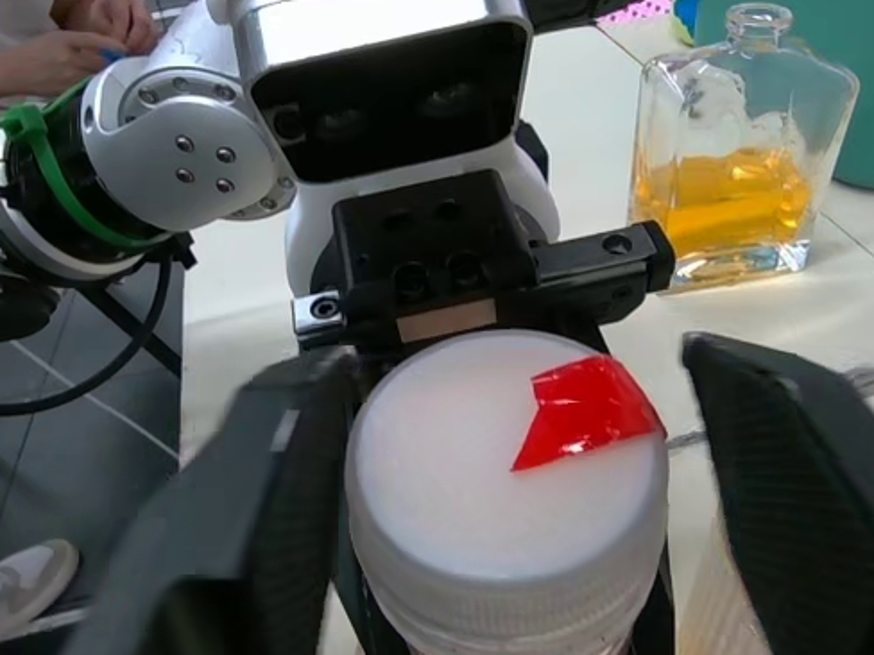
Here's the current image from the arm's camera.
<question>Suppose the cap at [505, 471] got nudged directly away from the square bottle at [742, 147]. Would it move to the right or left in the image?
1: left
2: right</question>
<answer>1</answer>
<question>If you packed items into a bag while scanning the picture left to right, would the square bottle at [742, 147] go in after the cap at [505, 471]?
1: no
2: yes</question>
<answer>2</answer>
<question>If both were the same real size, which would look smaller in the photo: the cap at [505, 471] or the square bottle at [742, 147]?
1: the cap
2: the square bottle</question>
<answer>2</answer>
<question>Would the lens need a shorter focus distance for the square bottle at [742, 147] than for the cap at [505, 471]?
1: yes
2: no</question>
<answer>2</answer>
